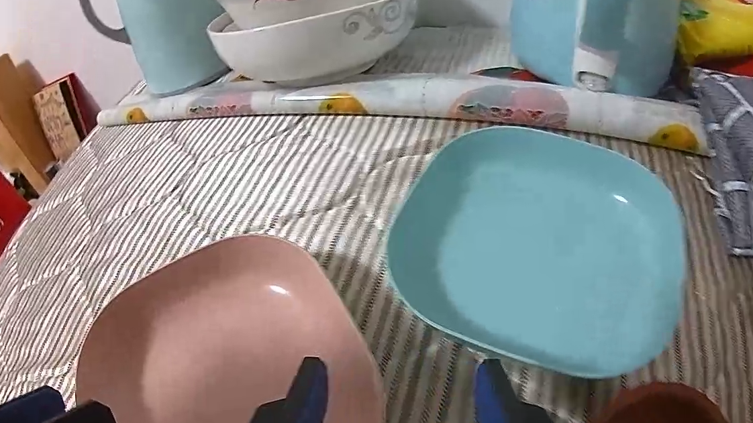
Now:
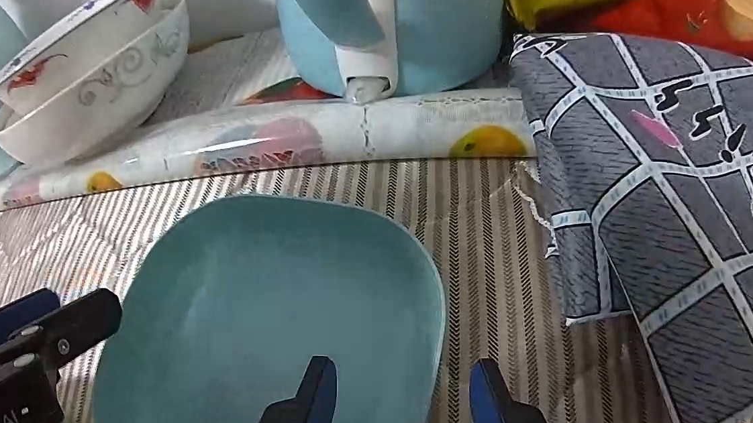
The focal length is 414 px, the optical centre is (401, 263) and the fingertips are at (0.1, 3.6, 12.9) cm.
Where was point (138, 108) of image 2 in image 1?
[373, 56]
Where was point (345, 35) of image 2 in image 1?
[594, 39]
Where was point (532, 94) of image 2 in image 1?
[713, 106]
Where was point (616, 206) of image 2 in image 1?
out of view
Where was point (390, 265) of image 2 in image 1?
[636, 201]
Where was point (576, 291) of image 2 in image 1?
[741, 231]
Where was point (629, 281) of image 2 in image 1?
out of view
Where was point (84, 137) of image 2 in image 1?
[316, 65]
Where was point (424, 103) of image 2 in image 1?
[637, 100]
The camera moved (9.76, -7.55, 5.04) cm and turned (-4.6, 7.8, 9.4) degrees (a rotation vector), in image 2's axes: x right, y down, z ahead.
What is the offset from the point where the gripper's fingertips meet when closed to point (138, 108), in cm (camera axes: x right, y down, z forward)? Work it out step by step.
In image 1: (373, 56)
Lens distortion: too large to triangulate
Estimated depth ≈ 23.4 cm
Right of the camera ≈ -18.6 cm
Down from the camera ≈ -11.0 cm
Offset = (right, down, depth) - fingertips = (-18.6, -11.0, 23.4) - (0.1, 3.6, 12.9) = (-18.7, -14.6, 10.5) cm
Would closing now pinch that exact spot? no
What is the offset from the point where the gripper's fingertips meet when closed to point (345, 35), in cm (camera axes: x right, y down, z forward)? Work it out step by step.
In image 1: (594, 39)
Lens distortion: too large to triangulate
Estimated depth ≈ 16.9 cm
Right of the camera ≈ -2.6 cm
Down from the camera ≈ -10.5 cm
Offset = (right, down, depth) - fingertips = (-2.6, -10.5, 16.9) - (0.1, 3.6, 12.9) = (-2.7, -14.1, 4.0) cm
Would closing now pinch that exact spot? no
